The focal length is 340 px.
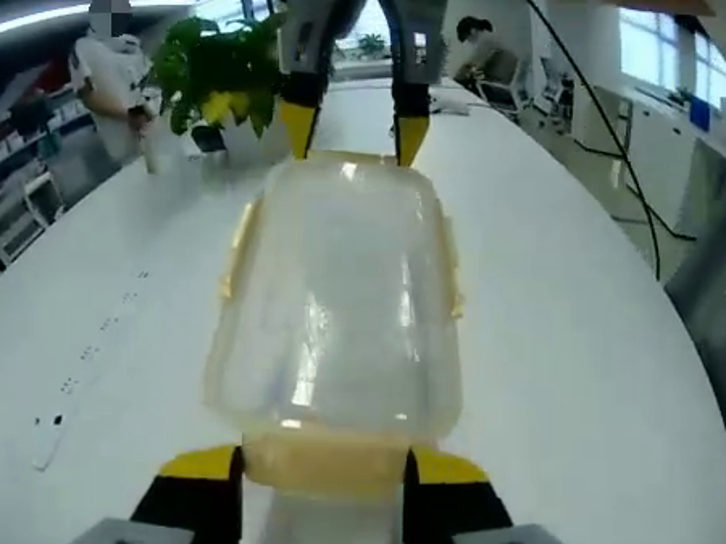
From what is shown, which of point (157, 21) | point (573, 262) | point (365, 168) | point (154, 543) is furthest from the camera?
point (157, 21)

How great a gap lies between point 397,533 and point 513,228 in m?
0.320

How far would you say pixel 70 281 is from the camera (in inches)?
14.57

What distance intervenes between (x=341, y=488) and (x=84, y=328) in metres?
0.354

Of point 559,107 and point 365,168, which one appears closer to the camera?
point 365,168

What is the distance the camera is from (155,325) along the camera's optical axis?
280mm

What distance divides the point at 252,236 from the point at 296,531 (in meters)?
0.158

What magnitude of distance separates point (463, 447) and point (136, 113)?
1.471 m

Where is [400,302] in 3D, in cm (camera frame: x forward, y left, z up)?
(15.0, -1.7, -1.3)

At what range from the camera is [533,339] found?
23.5 centimetres

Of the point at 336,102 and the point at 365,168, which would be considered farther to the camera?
the point at 336,102

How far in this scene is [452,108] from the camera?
80.9 cm

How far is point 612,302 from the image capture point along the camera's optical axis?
0.824 ft

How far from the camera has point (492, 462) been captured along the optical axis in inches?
6.56

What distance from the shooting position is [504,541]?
0.052m

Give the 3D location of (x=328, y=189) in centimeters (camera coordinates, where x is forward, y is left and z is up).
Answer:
(18.1, 1.8, 4.5)

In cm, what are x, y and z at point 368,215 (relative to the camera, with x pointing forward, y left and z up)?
(17.3, -0.3, 2.9)

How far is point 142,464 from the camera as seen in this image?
0.168 m

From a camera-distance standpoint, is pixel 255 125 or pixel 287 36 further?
pixel 255 125

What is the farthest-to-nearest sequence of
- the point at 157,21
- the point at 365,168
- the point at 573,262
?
the point at 157,21
the point at 573,262
the point at 365,168

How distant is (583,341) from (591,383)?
3.9 centimetres

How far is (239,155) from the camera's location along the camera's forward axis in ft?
2.043

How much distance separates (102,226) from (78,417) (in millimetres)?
466
